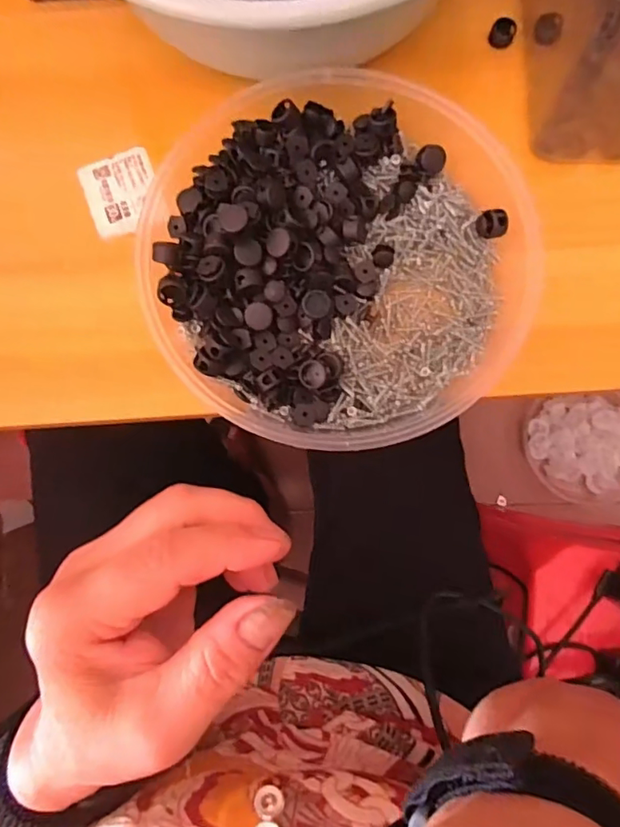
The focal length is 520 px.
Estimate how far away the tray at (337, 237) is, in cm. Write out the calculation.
Edges: (135, 258), (542, 258)
Real size: about 25.0 cm
Size in pixels = 542 - 135 = 407 px
Distance from the camera = focal length * real size / size in pixels = 520 * 25.0 / 407 = 31.9 cm
